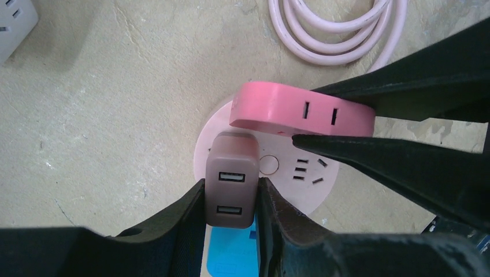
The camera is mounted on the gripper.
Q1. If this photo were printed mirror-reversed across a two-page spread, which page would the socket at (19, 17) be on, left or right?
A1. right

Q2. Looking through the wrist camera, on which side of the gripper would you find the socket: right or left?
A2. left

